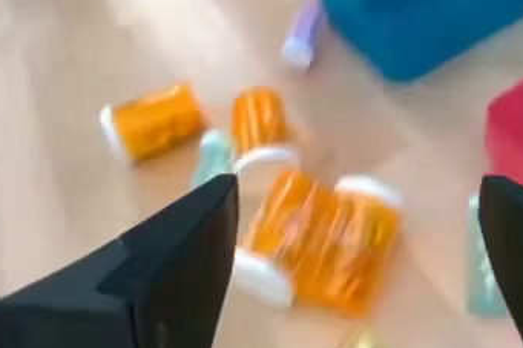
Input: Starting your eye at the orange white-capped bottle at x=151, y=123 in the image and moving it to the white cap at x=259, y=278, does your gaze move left or right? Return JSON.
Output: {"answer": "right"}
Input: Suppose the picture is spun 180°: on which side of the orange white-capped bottle at x=151, y=123 does the white cap at x=259, y=278 land, right or left? Return JSON.
Output: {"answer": "left"}
